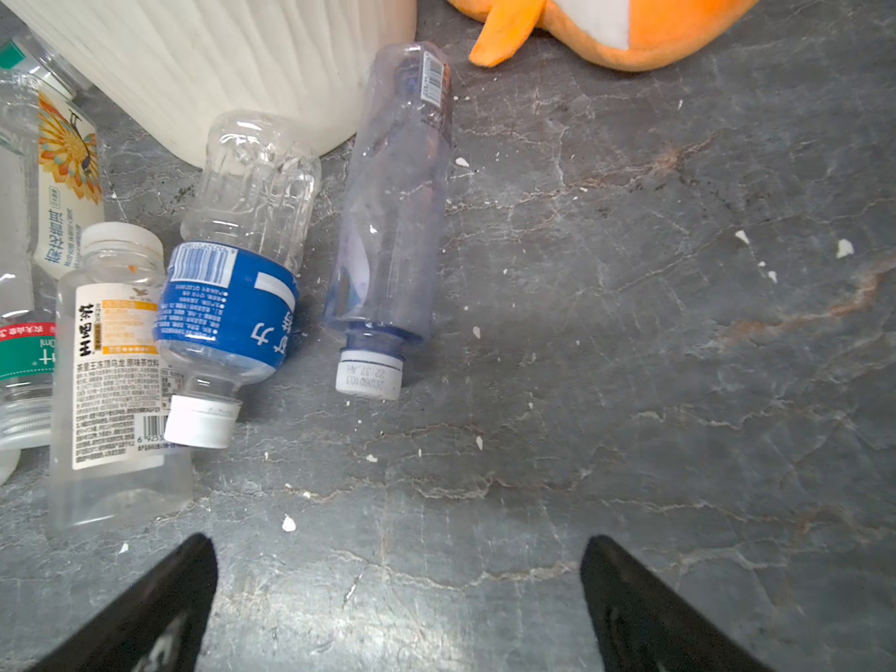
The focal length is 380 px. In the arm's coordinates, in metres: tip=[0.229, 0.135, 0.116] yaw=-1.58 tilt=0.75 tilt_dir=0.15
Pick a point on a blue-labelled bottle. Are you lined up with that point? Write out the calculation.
Blue-labelled bottle: at (236, 292)
Spot straight below the gripper: (428, 496)
Error right in the picture ≈ -0.083 m
Error up in the picture ≈ 0.089 m
Picture right, in the arm's axes = (cos(yaw), sin(yaw)) = (cos(-1.58), sin(-1.58)) = (-0.009, -1.000)
Picture up, in the arm's axes = (-sin(yaw), cos(yaw)) = (1.000, -0.009)
Move = error right · picture right + error up · picture up = -0.083 · (-0.009, -1.000) + 0.089 · (1.000, -0.009) = (0.090, 0.082) m
New position = tip + move = (0.229, 0.135) + (0.090, 0.082) = (0.319, 0.217) m
Length of the move = √(0.090² + 0.082²) = 0.122 m
Lined up (within 0.02 m)? 0.122 ≥ 0.02, so no
